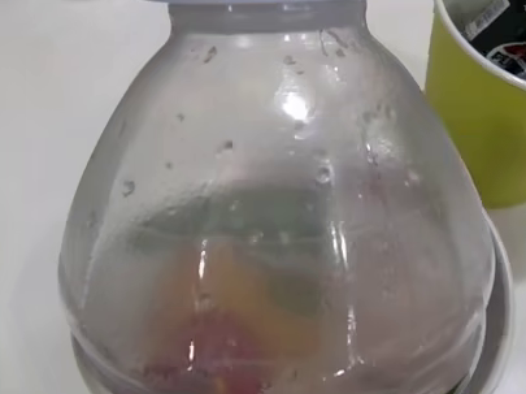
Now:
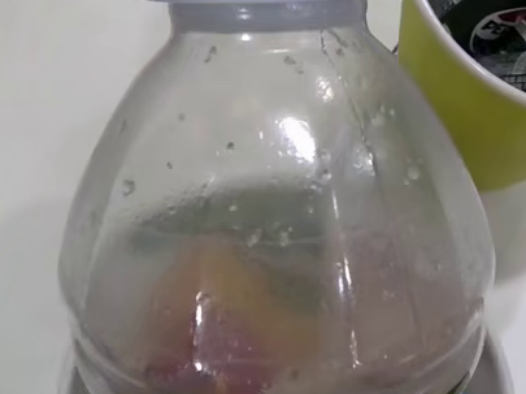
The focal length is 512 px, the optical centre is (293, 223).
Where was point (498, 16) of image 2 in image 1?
[503, 48]
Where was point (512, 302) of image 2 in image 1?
[520, 300]
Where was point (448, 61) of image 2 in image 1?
[465, 61]
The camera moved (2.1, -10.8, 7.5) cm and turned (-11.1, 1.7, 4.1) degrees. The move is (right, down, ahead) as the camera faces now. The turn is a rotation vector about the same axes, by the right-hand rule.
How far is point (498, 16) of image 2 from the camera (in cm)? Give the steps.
Same point in image 1: (503, 48)
Lens distortion: small
Corrected for the turn = (503, 48) rotated by (11.1, -1.7, -4.1) degrees = (487, -85)
Parallax in y = -85 - 16 = -101 px
Pixels from centre = -85 - 223 = -308 px
Depth = (focal length * move down - pixels from centre * move ahead) / parallax = (512 * (-10.8) - (-308) * 7.5) / (-101) = (-5529.6 - (-2310)) / (-101) = -3219.6 / (-101) = 31.9 cm
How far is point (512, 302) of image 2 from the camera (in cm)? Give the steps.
Same point in image 1: (520, 300)
Lens distortion: small
Corrected for the turn = (520, 300) rotated by (11.1, -1.7, -4.1) degrees = (502, 184)
Parallax in y = 184 - 302 = -118 px
Pixels from centre = 184 - 223 = -39 px
Depth = (focal length * move down - pixels from centre * move ahead) / parallax = (512 * (-10.8) - (-39) * 7.5) / (-118) = (-5529.6 - (-292.5)) / (-118) = -5237.1 / (-118) = 44.4 cm
